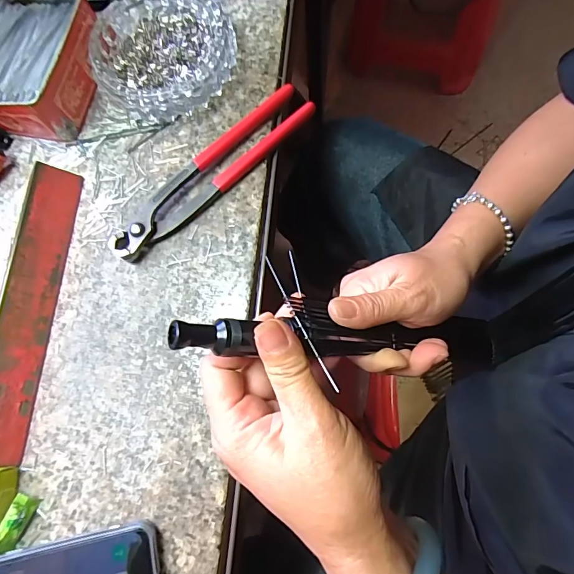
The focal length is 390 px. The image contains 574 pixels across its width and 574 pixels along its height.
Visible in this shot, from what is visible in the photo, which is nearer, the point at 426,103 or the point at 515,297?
the point at 515,297

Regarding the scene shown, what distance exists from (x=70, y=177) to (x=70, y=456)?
0.737ft

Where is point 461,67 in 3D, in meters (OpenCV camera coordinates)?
(0.555, -0.700, 1.247)

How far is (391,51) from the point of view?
1170mm

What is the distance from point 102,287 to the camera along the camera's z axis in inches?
12.31

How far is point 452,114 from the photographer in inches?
48.50

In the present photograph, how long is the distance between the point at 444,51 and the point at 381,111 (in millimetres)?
255

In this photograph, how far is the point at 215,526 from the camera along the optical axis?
0.261 m

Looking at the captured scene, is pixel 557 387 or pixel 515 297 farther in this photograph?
pixel 515 297

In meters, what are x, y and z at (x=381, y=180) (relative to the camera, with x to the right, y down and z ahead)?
(0.109, -0.122, 0.447)

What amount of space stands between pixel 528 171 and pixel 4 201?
42.7cm

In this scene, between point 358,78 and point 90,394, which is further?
point 358,78

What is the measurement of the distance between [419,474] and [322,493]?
31.7 centimetres

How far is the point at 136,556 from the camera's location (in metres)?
0.250

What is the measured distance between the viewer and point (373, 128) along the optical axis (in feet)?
1.561

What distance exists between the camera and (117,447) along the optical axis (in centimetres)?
28.0

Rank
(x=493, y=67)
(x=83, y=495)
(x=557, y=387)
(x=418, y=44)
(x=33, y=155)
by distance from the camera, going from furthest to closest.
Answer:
(x=493, y=67) → (x=418, y=44) → (x=33, y=155) → (x=83, y=495) → (x=557, y=387)

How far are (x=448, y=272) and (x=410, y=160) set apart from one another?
0.836ft

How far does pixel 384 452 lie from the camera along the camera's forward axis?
582 mm

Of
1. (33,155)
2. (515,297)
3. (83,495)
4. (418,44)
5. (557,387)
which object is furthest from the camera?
(418,44)

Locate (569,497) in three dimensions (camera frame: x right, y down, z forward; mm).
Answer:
(148, 110, 204)

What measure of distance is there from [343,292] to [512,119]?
51.56 inches

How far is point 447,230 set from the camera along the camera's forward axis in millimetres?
275
